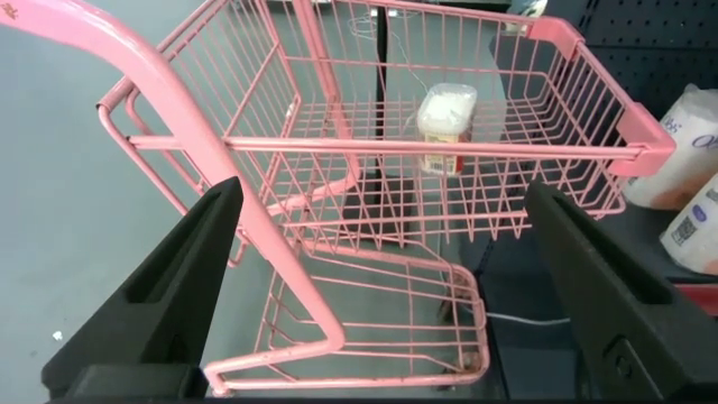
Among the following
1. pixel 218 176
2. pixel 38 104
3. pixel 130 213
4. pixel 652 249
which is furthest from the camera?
pixel 38 104

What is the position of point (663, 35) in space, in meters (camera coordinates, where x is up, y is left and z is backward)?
(0.247, -0.433, -0.527)

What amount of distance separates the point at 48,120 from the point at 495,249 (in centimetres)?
176.0

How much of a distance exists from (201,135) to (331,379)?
0.650 meters

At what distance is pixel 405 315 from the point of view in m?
0.906

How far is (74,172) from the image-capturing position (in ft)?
4.302

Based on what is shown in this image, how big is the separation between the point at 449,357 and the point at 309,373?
1.008 feet

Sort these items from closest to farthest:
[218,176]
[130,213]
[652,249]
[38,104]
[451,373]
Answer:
[218,176] < [652,249] < [451,373] < [130,213] < [38,104]

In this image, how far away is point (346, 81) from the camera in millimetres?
1729

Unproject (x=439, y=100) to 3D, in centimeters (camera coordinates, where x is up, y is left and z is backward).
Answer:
(12.7, -9.4, -43.6)

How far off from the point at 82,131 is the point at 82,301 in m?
0.796

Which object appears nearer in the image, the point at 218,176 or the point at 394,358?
the point at 218,176

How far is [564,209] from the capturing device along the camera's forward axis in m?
0.115

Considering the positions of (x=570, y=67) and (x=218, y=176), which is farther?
(x=570, y=67)

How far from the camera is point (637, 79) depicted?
0.572m

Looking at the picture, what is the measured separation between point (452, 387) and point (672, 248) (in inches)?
19.55

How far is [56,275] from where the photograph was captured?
3.445 feet

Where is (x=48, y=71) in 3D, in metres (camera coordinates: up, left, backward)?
(0.648, 1.463, -1.740)

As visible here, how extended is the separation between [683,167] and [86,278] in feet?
4.424

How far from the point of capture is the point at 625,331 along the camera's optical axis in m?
0.081

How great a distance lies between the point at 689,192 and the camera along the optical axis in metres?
0.508

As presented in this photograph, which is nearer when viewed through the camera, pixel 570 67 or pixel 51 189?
pixel 570 67

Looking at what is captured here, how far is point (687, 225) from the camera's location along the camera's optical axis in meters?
0.457
